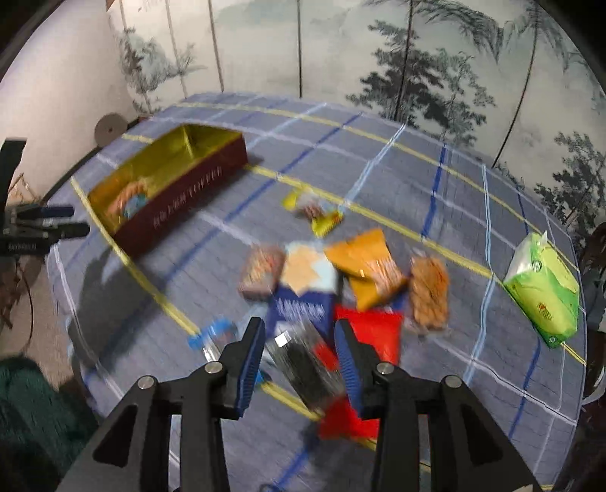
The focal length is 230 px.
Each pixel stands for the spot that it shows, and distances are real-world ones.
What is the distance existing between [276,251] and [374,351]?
145mm

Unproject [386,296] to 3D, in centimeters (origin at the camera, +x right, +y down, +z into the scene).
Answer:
(7.7, 3.0, 19.2)

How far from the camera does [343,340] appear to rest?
0.321 feet

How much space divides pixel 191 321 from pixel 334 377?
13.9 cm

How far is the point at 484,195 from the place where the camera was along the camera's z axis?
12.00 inches

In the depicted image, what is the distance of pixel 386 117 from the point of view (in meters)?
0.802

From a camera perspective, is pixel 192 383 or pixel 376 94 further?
pixel 376 94

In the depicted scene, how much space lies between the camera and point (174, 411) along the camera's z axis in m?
0.062

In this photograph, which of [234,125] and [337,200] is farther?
[234,125]

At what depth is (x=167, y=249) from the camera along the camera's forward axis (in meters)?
0.244

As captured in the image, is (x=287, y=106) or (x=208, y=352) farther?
(x=287, y=106)

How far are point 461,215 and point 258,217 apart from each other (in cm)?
28.4

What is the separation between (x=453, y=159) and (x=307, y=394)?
0.488 m

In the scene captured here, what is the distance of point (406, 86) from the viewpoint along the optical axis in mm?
642

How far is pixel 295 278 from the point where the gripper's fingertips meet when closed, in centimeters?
7.9

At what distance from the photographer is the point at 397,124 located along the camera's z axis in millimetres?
436

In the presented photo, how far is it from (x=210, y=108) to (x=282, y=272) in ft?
1.941

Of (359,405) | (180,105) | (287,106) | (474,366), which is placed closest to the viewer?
(359,405)

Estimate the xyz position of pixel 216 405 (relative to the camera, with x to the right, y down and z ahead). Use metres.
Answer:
(-0.027, 0.047, 0.062)

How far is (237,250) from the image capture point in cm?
24.1

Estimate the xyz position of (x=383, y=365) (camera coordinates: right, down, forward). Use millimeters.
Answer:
(31, 38, 76)

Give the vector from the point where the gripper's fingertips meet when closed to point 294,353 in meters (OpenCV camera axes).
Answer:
(-0.004, 0.024, 0.016)

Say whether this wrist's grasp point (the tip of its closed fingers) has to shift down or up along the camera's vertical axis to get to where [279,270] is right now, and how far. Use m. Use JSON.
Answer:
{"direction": "up", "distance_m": 0.028}

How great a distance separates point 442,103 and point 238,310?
3.262 feet

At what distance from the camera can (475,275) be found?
0.214 metres

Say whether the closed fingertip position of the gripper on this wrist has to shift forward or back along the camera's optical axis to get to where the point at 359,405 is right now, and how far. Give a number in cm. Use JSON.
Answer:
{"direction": "back", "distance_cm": 6.5}

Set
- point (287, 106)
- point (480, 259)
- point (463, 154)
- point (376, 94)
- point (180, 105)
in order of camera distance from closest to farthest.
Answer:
point (480, 259) → point (463, 154) → point (287, 106) → point (180, 105) → point (376, 94)
